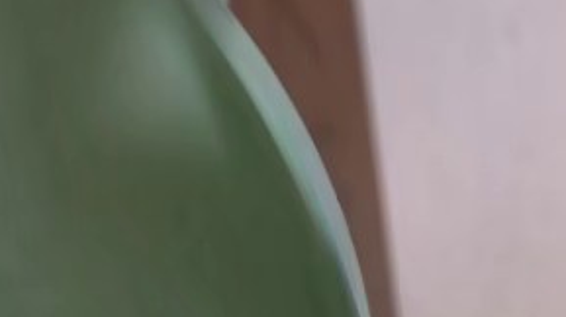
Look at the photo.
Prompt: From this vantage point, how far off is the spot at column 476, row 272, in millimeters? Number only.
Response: 681

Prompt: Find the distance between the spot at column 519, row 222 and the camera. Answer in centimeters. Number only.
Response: 59.6

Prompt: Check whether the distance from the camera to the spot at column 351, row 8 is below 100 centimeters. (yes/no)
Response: Yes.

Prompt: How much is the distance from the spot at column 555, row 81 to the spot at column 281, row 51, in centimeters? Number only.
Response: 21.4

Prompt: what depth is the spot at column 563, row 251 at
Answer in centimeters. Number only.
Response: 59.2

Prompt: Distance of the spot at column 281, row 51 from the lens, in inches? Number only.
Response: 18.7

